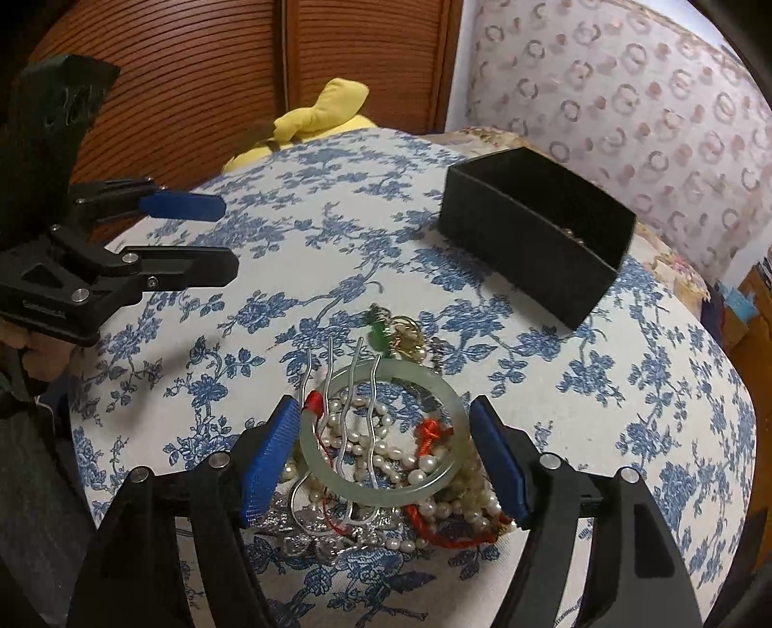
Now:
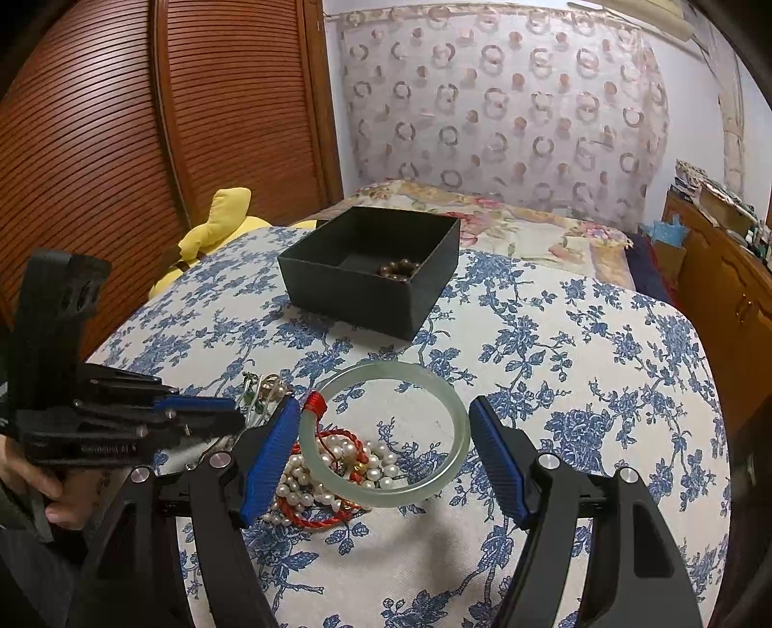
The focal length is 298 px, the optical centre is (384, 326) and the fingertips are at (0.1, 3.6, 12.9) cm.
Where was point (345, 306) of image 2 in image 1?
[513, 257]
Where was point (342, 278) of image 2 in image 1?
[532, 226]
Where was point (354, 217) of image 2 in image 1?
[520, 159]
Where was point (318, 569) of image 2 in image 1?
[429, 594]
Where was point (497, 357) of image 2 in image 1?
[641, 383]
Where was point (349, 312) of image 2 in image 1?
[513, 266]
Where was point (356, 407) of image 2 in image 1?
[514, 395]
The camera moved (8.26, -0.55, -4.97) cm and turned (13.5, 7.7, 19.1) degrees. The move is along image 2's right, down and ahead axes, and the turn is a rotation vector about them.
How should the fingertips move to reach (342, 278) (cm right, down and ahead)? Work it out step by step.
In image 1: (532, 226)
Lens distortion: too large to triangulate
Depth ≈ 22.3 cm
Right of the camera = (x − centre x) × depth ÷ focal length = (342 − 384) × 22.3 ÷ 298 = -3.1 cm
Down from the camera = (y − centre y) × depth ÷ focal length = (278 − 326) × 22.3 ÷ 298 = -3.6 cm
Offset = (right, down, depth) − fingertips = (-3.1, -3.6, 22.3) − (0.1, 3.6, 12.9) = (-3.2, -7.2, 9.4) cm
Is that point where the fingertips would close? no
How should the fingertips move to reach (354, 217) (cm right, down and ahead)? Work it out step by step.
In image 1: (520, 159)
Lens distortion: too large to triangulate
Depth ≈ 32.6 cm
Right of the camera ≈ -3.4 cm
Down from the camera ≈ -12.5 cm
Offset = (right, down, depth) − fingertips = (-3.4, -12.5, 32.6) − (0.1, 3.6, 12.9) = (-3.5, -16.1, 19.7) cm
Is that point where the fingertips would close? no
